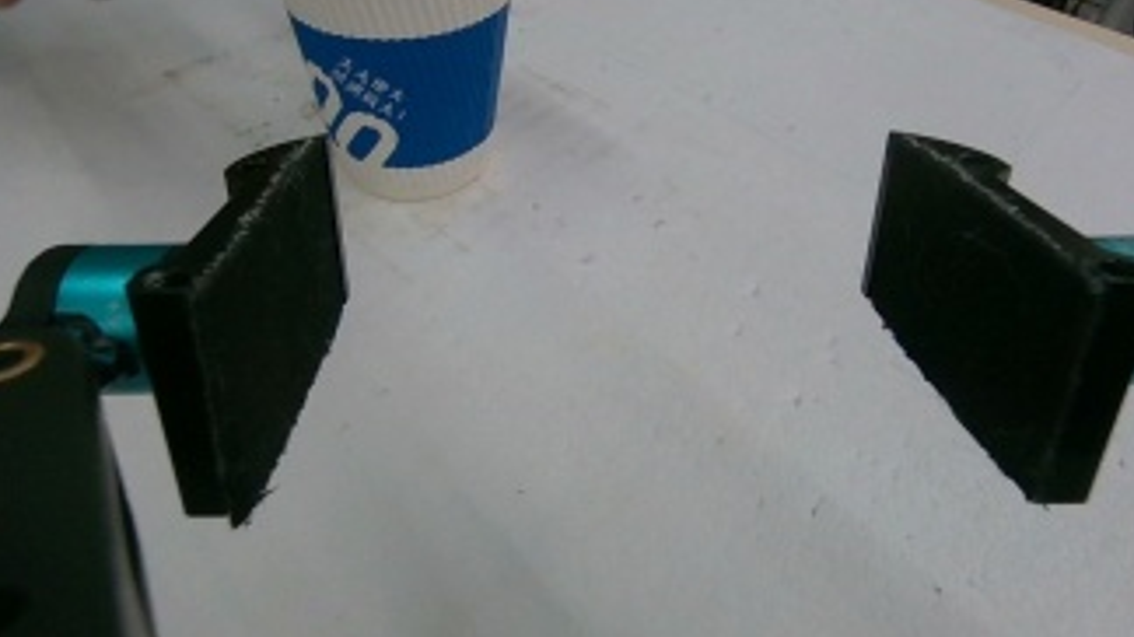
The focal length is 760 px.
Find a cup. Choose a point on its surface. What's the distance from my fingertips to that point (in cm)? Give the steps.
Where the fingertips would meet: pixel (606, 267), depth: about 11.2 cm
Cup: pixel (418, 113), depth: about 24.6 cm
Ahead = object depth - fingertip depth = 24.6 - 11.2 = 13.4 cm
Right of the fingertips: about -5.0 cm
Down from the fingertips: about -4.2 cm
Straight-line distance = sqrt(ahead^2 + right^2 + down^2) = sqrt(13.4^2 + (-5.0)^2 + (-4.2)^2) = 14.9 cm
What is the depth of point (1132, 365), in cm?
7.1
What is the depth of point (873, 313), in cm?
24.3
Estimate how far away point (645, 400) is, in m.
0.21
